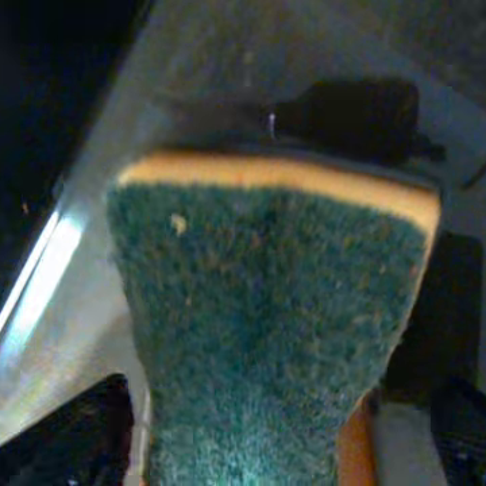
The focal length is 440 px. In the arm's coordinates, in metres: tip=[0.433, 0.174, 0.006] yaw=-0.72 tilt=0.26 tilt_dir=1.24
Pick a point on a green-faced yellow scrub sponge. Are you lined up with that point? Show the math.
Green-faced yellow scrub sponge: pixel (267, 324)
Where the gripper would land: (278, 399)
Gap right in the picture ≈ 0.001 m
Gap up in the picture ≈ 0.025 m
Picture right, in the arm's axes = (cos(yaw), sin(yaw)) = (cos(-0.72), sin(-0.72)) = (0.752, -0.659)
Picture up, in the arm's axes = (-sin(yaw), cos(yaw)) = (0.659, 0.752)
Move = gap right × picture right + gap up × picture up = 0.001 × (0.752, -0.659) + 0.025 × (0.659, 0.752) = (0.017, 0.018) m
Target = tip + move = (0.433, 0.174) + (0.017, 0.018) = (0.450, 0.192) m
Length of the move = √(0.017² + 0.018²) = 0.025 m
Lined up (within 0.02 m)? 0.025 ≥ 0.02, so no
